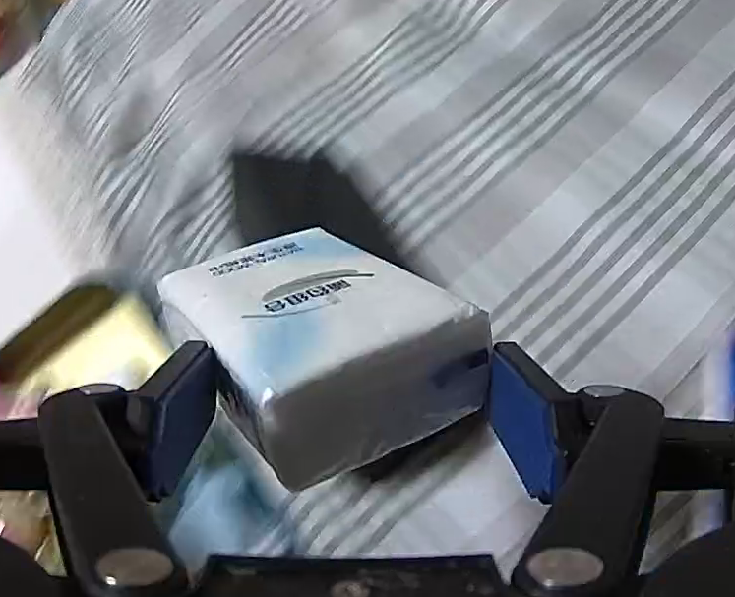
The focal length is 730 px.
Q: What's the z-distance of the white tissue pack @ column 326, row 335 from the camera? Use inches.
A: 5.0 inches.
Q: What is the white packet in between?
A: It is between the two blue-padded jaws of the gripper.
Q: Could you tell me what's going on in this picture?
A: A black gripper with blue pads is holding a plastic-wrapped white packet with blue patches and dark printing on it. Behind it is a grey and white striped cloth, with a dark object and some blurry colourful items around.
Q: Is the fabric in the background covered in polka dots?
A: No, it has grey and white stripes.
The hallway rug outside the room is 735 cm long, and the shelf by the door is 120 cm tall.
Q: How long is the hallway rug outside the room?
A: 735 cm
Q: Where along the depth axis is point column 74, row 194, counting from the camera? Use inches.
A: 23.2 inches.
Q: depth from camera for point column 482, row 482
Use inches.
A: 11.1 inches.
